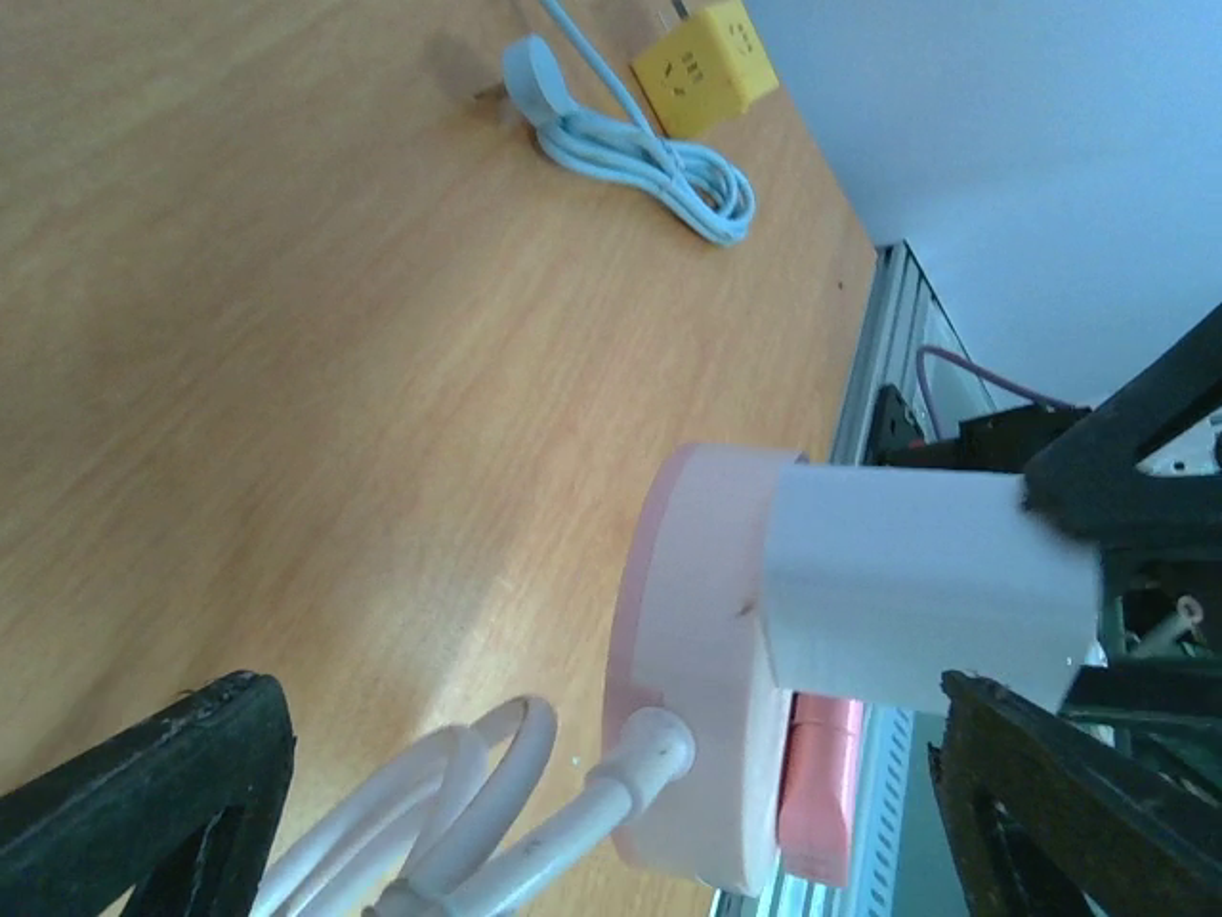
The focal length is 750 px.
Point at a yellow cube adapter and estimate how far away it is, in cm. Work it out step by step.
Pixel: (707, 71)
Opposite edges: (647, 98), (758, 42)
Apparent span = √((758 - 647)² + (98 - 42)²) = 124 px
Physical span ≈ 7.5 cm
Distance = focal length · physical span / apparent span = 750 · 7.5 / 124 = 45.4 cm
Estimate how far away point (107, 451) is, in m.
0.212
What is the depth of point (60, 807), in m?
0.062
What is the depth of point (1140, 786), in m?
0.066
